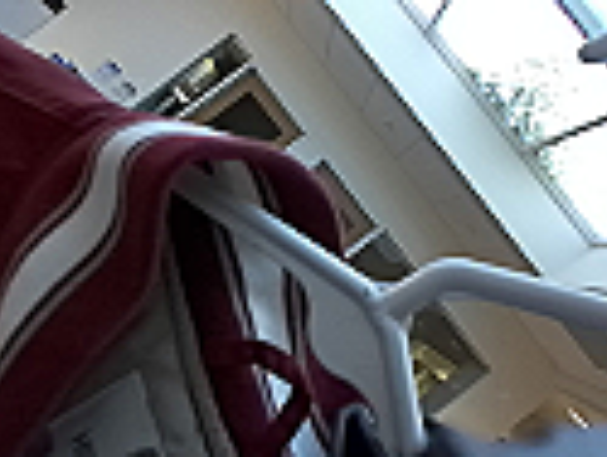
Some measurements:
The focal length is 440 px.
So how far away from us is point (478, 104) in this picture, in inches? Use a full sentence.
From the viewpoint of this photo, point (478, 104) is 128.8 inches away.
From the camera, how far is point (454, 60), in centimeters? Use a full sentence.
Looking through the camera, point (454, 60) is about 326.3 centimeters away.
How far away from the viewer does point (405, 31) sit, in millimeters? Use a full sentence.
Relative to the camera, point (405, 31) sits at a depth of 3248 millimeters.
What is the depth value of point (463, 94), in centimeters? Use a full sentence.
The range from the camera to point (463, 94) is 326.4 centimeters.
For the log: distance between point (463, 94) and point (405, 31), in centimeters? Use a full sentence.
Between point (463, 94) and point (405, 31), the distance is 63.3 centimeters.
